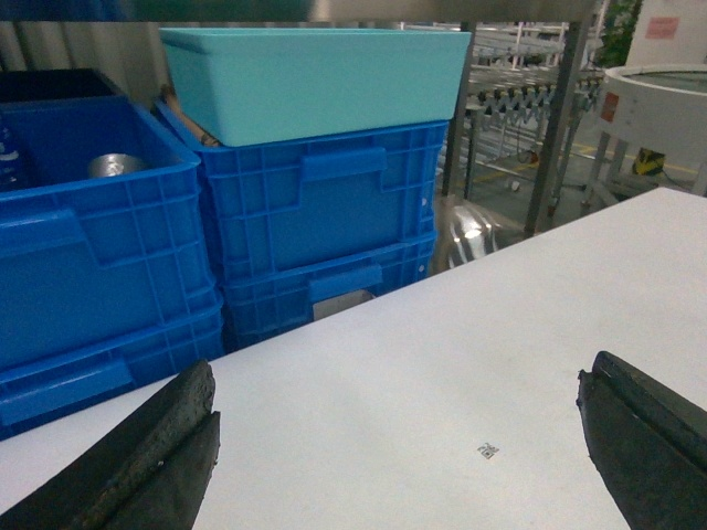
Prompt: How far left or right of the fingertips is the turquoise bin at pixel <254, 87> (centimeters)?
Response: It comes to 11 cm to the left.

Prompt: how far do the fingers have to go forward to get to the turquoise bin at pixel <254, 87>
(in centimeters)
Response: 38 cm along the approach axis.

